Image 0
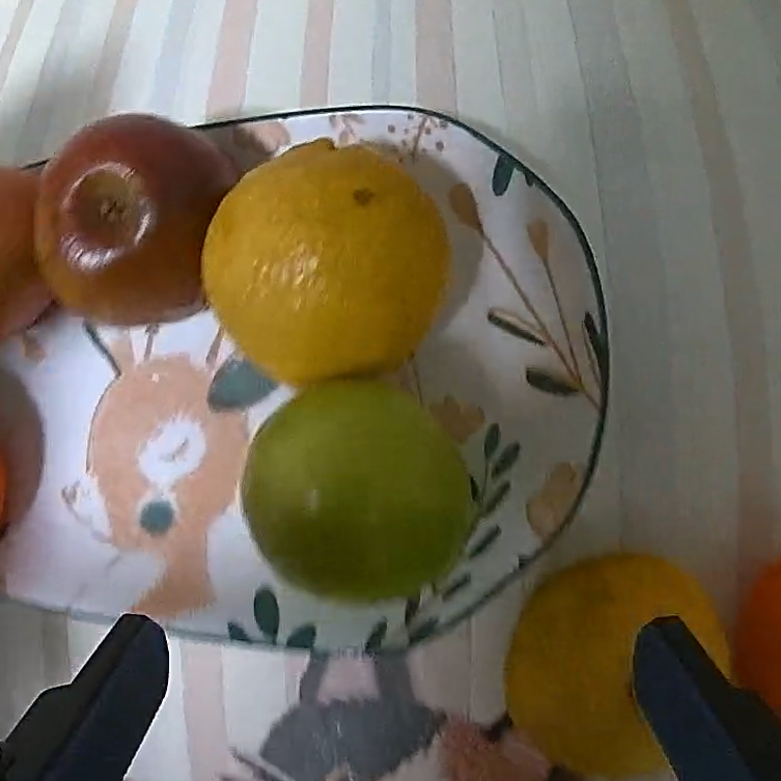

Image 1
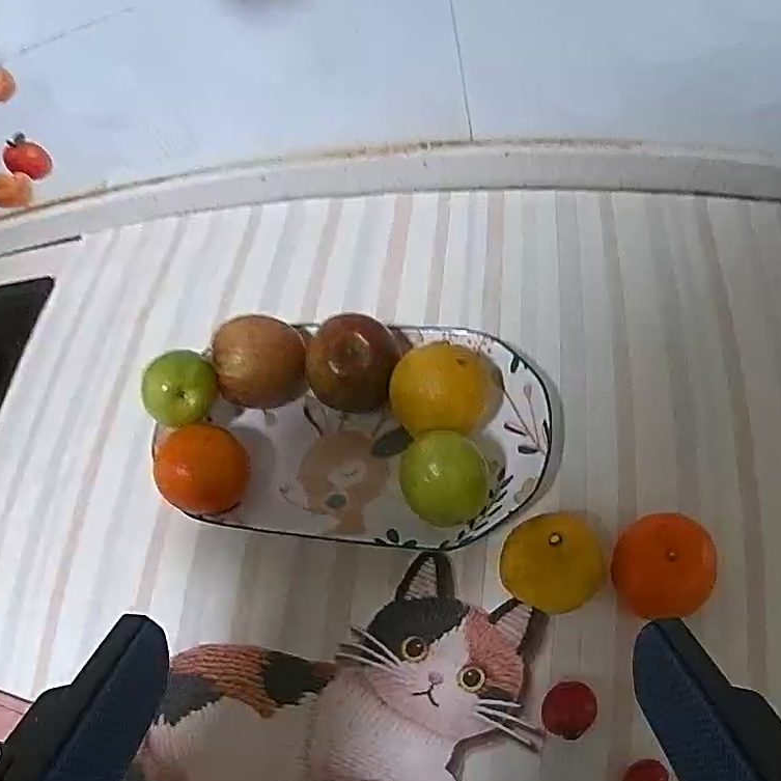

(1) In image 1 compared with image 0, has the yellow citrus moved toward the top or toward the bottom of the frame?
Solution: toward the bottom
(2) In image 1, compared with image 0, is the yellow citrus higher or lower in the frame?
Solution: lower
